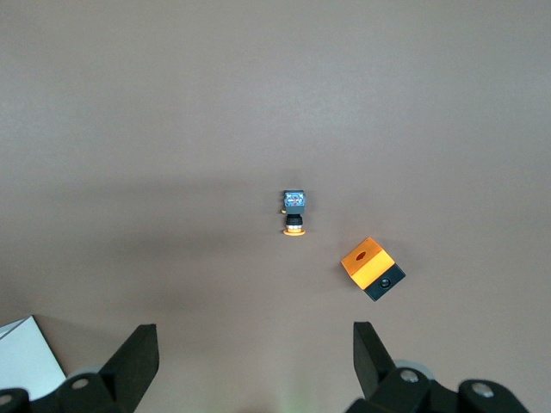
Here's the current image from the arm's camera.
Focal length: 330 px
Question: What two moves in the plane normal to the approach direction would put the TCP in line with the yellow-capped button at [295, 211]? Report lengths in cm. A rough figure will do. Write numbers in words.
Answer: right five centimetres, up one centimetre

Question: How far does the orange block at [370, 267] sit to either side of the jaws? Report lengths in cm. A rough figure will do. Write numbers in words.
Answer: right seventeen centimetres

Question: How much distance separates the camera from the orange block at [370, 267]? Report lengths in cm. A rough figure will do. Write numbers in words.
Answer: fifty-five centimetres

